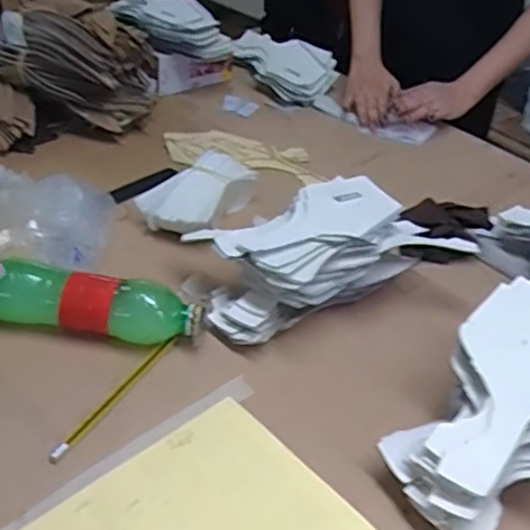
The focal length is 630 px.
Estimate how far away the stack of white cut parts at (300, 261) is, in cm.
65.4
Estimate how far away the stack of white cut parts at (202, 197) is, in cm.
75.6
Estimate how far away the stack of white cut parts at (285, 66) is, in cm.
110.2
